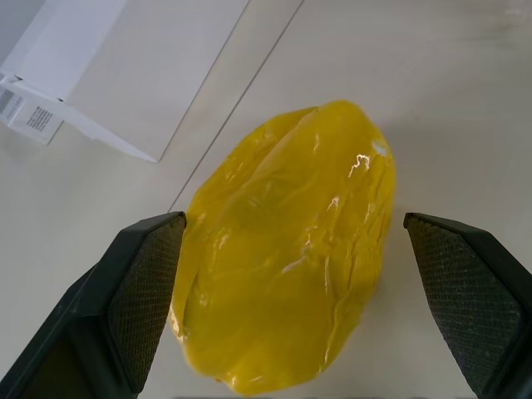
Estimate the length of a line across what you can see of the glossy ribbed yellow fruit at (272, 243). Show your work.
True size ≈ 6.0 cm
Edge pixels: (186, 226), (381, 265)
Apparent size = √((381 − 186)² + (265 − 226)²) = 199 px
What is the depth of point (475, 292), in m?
0.069
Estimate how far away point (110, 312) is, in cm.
5.8
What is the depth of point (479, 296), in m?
0.068
